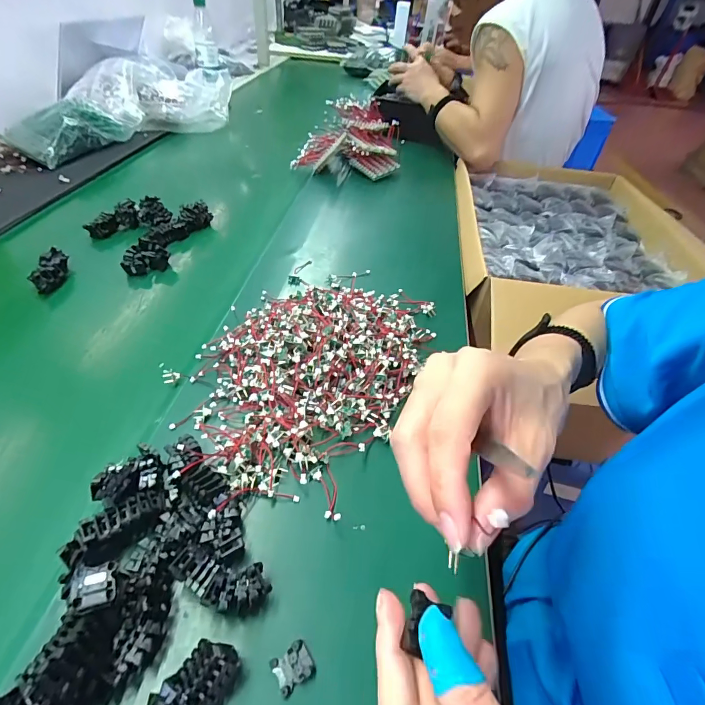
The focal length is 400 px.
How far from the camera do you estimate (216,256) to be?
2.207ft

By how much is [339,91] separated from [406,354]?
4.924 ft

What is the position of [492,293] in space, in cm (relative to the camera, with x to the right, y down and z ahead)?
(20.2, -8.5, 58.6)

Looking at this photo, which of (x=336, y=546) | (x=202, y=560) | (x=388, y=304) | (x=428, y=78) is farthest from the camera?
(x=428, y=78)

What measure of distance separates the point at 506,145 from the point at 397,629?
1.05 m

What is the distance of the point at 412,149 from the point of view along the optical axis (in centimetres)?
91.2

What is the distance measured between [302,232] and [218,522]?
1.514 ft

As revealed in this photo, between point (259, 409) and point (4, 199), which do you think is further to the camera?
point (4, 199)

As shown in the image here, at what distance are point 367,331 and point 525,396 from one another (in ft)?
0.85

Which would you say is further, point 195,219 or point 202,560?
point 195,219

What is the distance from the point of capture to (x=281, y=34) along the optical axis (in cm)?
199.1

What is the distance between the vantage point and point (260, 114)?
1160 millimetres

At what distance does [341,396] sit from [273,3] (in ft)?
7.27

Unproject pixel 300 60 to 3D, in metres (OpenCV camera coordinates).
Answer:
(-0.217, -1.214, 1.683)

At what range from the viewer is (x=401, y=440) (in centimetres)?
18.0

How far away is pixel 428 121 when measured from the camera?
0.95m

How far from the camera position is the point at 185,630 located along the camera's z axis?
0.27m

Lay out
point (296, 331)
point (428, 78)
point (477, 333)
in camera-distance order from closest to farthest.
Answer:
1. point (296, 331)
2. point (477, 333)
3. point (428, 78)

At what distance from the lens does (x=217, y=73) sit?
107.1 centimetres

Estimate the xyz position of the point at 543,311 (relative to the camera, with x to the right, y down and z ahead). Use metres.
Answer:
(0.276, -0.060, 0.585)

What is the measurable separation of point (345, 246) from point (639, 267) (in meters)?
0.52

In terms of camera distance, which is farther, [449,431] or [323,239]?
[323,239]

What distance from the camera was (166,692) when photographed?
223 mm
